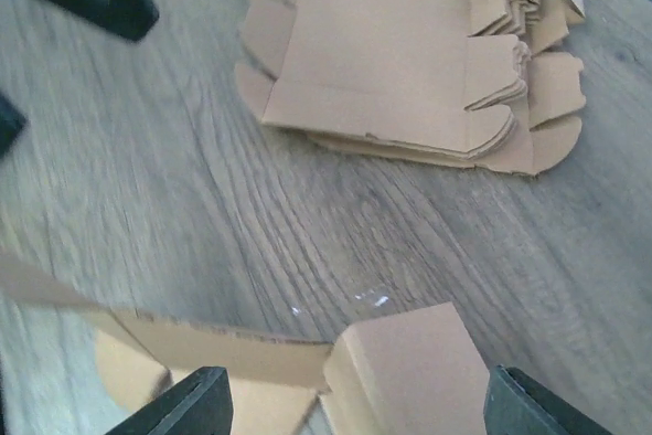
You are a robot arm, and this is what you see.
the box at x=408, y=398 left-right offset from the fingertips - 2 centimetres to the right
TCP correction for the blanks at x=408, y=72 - 5 centimetres to the right / 4 centimetres up
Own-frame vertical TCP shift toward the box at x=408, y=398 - down
